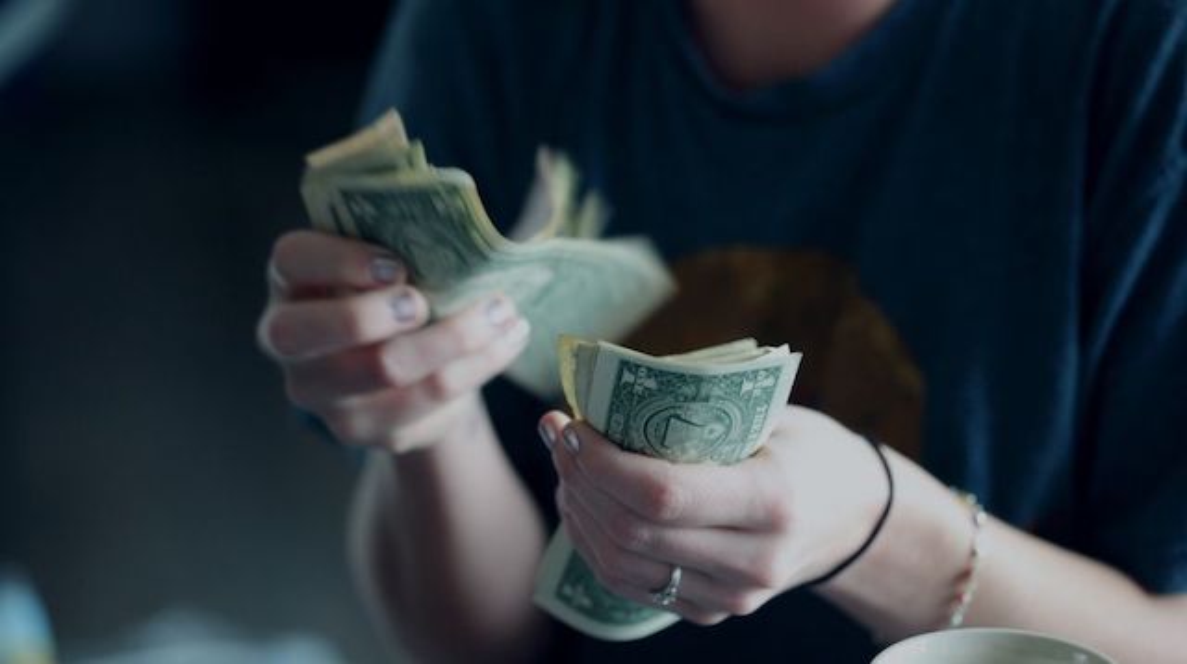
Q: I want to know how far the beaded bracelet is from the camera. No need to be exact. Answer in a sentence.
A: Seen from the camera, the beaded bracelet lies at a depth of 855 mm.
